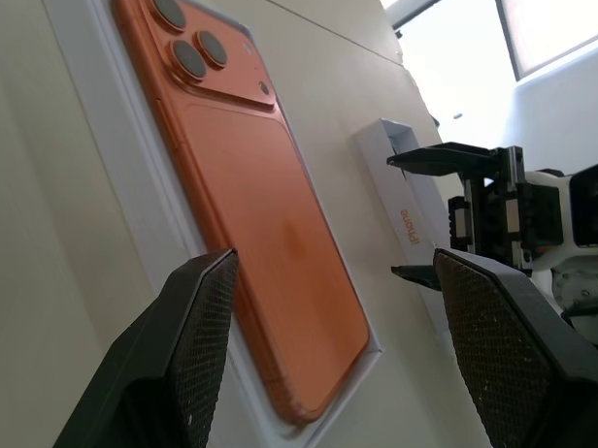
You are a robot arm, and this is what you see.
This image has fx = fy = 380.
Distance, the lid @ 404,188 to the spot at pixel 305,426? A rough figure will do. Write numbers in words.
two hundred fifty-four millimetres
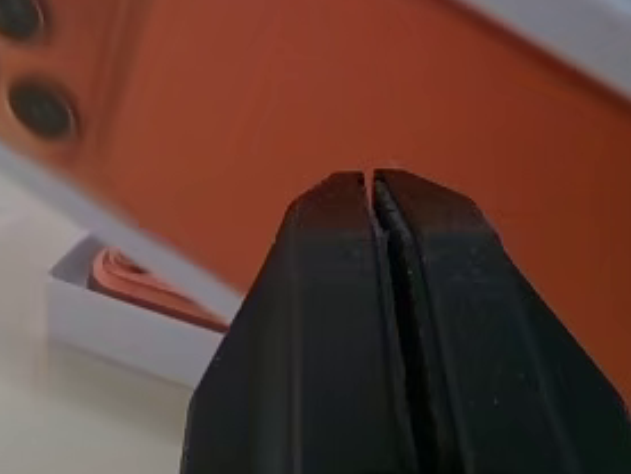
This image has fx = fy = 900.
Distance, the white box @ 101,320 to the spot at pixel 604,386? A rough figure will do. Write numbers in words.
two hundred six millimetres
